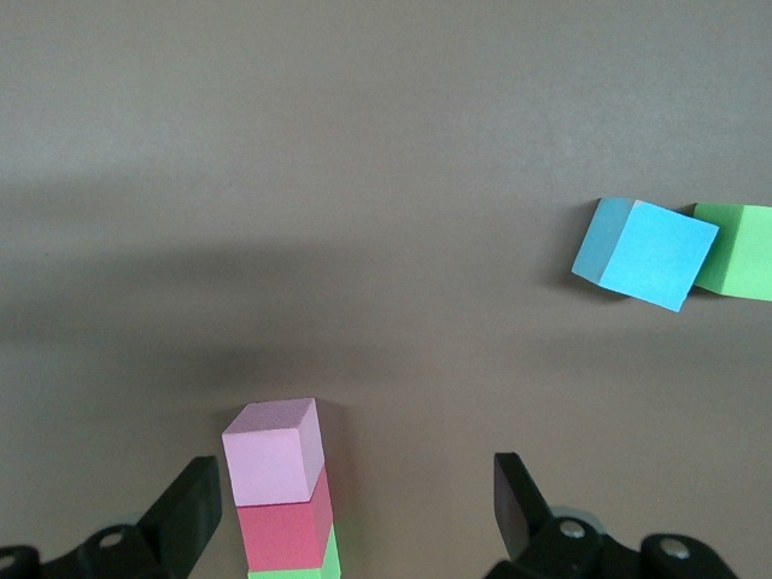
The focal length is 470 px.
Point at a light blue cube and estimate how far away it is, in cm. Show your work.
Location: (644, 250)
Edge pixels: (629, 295), (659, 207)
Span in the image = √((659 - 629)² + (295 - 207)²) = 93 px
Physical span ≈ 6.0 cm
Distance = focal length · physical span / span in the image = 470 · 6.0 / 93 = 30.3 cm
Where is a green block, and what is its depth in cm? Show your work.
Location: (736, 270)
Edge pixels: (732, 204), (732, 296)
Span in the image = 296 - 204 = 92 px
Physical span ≈ 6.1 cm
Distance = focal length · physical span / span in the image = 470 · 6.1 / 92 = 31.2 cm
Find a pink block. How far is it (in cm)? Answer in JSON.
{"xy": [272, 443], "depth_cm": 34.6}
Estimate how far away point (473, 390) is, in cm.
39.4
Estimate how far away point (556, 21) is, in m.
0.335
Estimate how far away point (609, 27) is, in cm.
33.3
